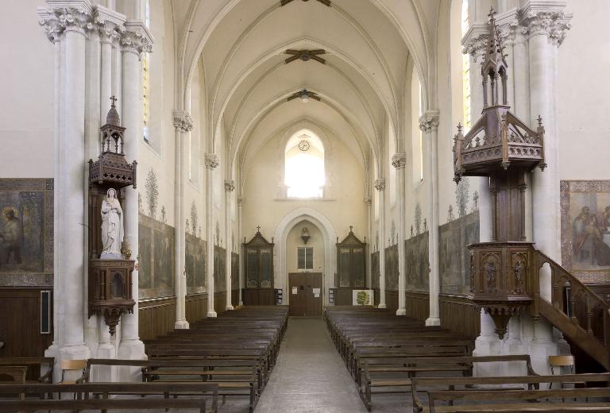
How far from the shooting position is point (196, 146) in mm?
23281

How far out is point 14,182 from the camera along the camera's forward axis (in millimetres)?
11930

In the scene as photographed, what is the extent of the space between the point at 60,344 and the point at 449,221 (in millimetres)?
10517

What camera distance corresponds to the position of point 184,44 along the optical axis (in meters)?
19.1

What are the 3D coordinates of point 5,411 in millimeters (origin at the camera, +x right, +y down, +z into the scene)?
(-3089, 2107, 6824)

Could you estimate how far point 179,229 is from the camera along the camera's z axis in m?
19.1

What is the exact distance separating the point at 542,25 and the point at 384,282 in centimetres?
1963

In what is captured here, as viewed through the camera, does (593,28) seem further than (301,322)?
No

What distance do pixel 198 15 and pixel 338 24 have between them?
6570mm

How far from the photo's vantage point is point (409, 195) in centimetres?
2395

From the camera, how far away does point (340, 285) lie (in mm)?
36062

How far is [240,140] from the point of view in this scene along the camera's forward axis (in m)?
31.7

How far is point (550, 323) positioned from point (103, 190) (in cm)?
793

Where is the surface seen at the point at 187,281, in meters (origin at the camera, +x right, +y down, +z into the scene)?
(-3.66, 2.35, 20.72)

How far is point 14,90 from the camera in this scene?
39.9 ft

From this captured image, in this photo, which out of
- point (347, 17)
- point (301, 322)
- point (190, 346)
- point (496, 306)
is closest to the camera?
point (496, 306)

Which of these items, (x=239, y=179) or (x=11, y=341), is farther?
(x=239, y=179)

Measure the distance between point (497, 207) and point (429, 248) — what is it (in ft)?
26.2

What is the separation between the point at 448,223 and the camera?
17.8m

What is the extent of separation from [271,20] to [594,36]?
13552mm

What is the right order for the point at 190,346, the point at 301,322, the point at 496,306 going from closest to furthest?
the point at 496,306
the point at 190,346
the point at 301,322

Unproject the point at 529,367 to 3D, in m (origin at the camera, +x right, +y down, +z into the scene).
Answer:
(3.38, 2.42, 9.98)

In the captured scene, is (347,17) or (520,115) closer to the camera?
(520,115)
